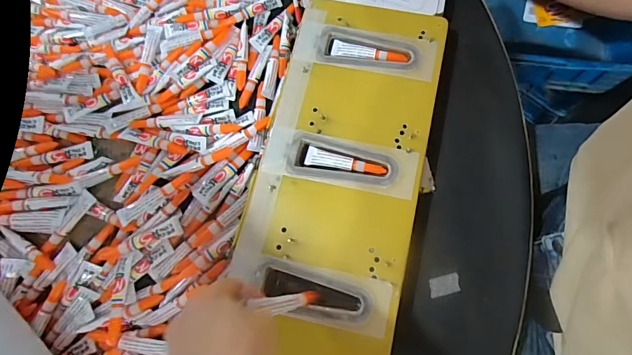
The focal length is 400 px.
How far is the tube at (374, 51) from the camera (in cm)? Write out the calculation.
Edges: (329, 47), (411, 55)
Actual size ≈ 9.5 cm
Apparent size = sqrt((411 - 329)^2 + (55 - 47)^2) = 82 px
Depth = focal length * actual size / apparent size = 400 * 9.5 / 82 = 46.3 cm
